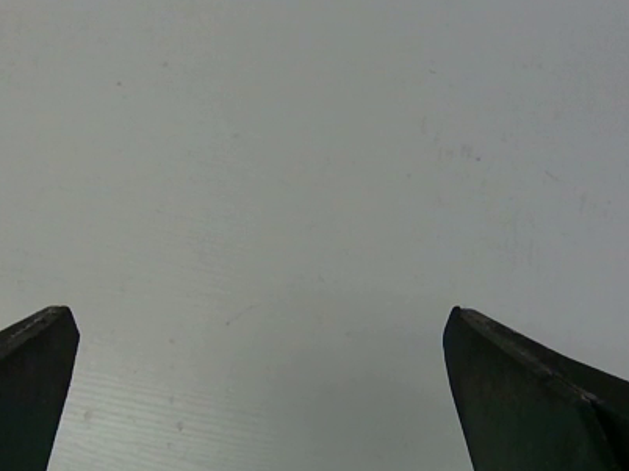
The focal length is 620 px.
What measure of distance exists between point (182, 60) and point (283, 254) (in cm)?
17.7

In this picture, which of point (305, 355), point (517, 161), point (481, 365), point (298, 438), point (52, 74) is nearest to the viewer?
point (481, 365)

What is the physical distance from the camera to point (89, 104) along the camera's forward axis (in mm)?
433

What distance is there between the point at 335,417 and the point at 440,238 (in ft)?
0.47

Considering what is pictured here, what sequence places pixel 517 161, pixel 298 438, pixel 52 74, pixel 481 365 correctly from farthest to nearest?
1. pixel 517 161
2. pixel 52 74
3. pixel 298 438
4. pixel 481 365

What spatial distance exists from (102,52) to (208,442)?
297 millimetres

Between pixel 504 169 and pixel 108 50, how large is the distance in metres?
0.31

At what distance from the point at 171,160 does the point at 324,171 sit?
0.11 meters

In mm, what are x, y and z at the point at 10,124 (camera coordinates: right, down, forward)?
(-214, -78, 415)

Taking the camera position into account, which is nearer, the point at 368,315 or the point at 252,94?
the point at 368,315

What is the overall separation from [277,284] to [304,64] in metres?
0.18

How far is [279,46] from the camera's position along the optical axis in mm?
485

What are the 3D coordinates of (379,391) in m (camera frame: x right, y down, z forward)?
(0.038, 0.094, 0.375)

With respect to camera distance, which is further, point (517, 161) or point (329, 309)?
point (517, 161)

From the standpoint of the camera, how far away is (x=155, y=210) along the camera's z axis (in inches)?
15.90

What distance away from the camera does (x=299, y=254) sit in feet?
1.33

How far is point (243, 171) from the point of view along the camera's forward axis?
0.43 metres

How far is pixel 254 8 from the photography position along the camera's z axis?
0.50 metres

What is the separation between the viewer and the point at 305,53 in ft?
1.59

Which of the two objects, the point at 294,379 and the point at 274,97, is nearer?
the point at 294,379

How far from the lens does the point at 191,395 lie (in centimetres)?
35.5

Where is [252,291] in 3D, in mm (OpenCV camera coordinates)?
(-40, 36, 390)

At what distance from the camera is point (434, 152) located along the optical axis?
462 mm
